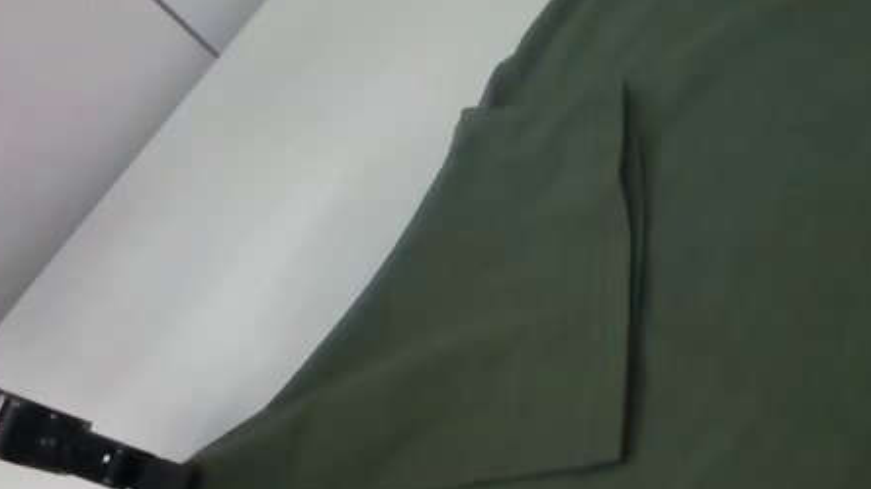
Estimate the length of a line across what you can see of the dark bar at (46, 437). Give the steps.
Actual span: about 2.4 cm
Opposite edges: (36, 469), (56, 409)
Apparent span = sqrt((56 - 36)^2 + (469 - 409)^2) = 63 px
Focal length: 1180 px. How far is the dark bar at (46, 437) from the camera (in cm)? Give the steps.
Distance = focal length * actual span / apparent span = 1180 * 2.4 / 63 = 45.0 cm
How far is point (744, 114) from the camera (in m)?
0.47
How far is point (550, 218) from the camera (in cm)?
50.0
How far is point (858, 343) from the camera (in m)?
0.38
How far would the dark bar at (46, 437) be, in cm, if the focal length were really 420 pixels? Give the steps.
Distance = focal length * actual span / apparent span = 420 * 2.4 / 63 = 16.0 cm
